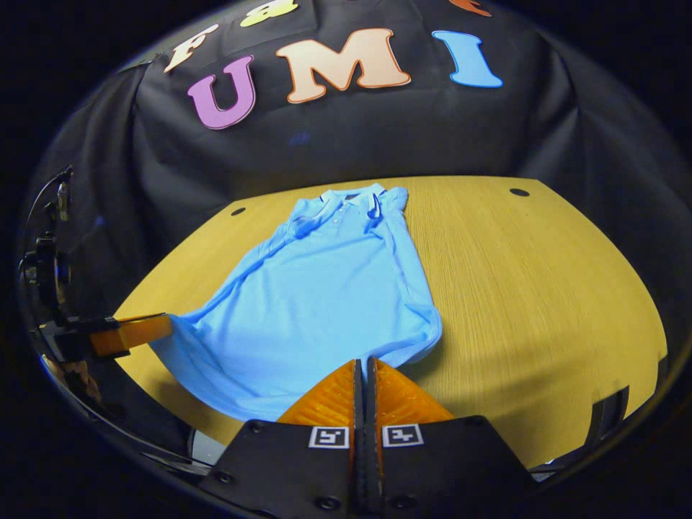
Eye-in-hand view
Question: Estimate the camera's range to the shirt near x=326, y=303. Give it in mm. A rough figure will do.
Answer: 304mm.

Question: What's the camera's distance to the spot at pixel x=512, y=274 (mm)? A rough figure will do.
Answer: 264mm.

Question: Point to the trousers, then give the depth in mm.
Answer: Trousers not visible.

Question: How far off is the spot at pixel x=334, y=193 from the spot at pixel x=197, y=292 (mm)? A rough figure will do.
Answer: 443mm.

